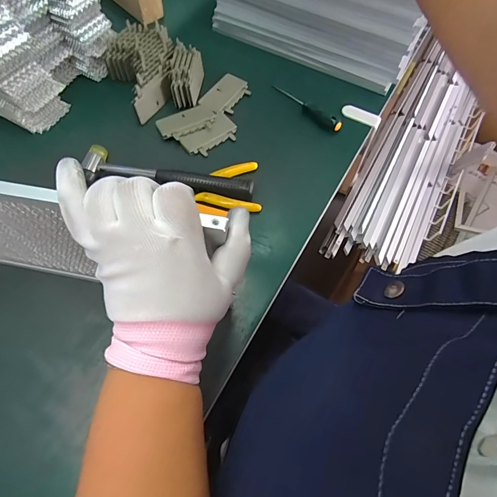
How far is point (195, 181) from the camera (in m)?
0.461
